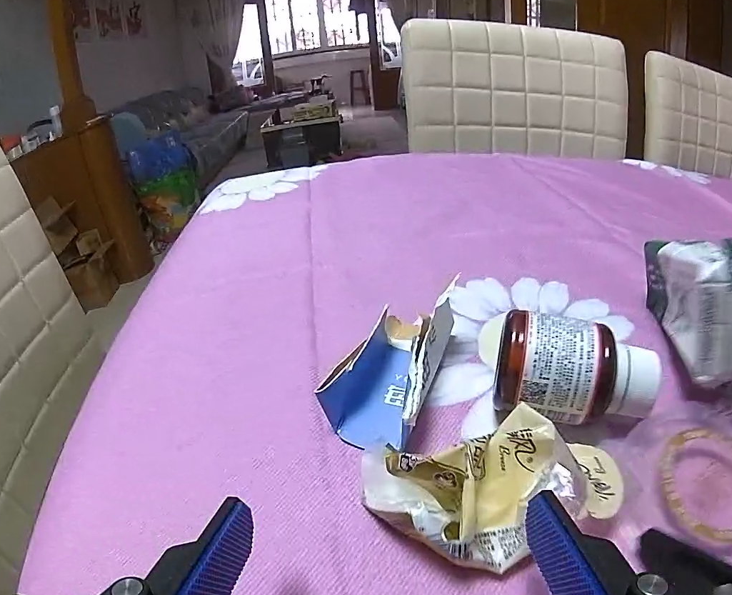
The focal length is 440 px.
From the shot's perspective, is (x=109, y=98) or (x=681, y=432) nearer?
(x=681, y=432)

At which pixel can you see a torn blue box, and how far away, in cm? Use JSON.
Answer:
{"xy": [375, 391], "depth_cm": 19.7}

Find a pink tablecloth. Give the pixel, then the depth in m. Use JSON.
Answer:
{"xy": [261, 341], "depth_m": 0.243}

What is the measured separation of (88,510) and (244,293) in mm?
173

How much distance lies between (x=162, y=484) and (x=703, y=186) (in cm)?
67.1

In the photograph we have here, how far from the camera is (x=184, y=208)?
2.408 meters

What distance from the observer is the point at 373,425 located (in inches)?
7.13

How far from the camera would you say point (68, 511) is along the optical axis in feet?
0.504

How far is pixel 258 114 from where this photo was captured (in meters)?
4.296

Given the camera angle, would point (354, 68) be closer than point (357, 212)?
No

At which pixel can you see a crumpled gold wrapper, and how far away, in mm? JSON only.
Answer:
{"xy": [460, 498], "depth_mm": 124}

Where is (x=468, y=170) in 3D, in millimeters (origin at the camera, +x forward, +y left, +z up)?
(480, -114, 148)

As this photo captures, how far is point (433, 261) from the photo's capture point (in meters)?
0.301

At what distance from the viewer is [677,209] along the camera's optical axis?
0.388m

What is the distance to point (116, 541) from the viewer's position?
0.461ft

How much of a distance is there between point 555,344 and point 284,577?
5.14 inches

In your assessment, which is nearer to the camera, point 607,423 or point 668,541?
point 668,541

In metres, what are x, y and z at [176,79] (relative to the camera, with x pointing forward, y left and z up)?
(4.481, 2.253, 2.716)

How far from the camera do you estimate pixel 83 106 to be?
1681 mm

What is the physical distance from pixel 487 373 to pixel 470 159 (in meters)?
0.380
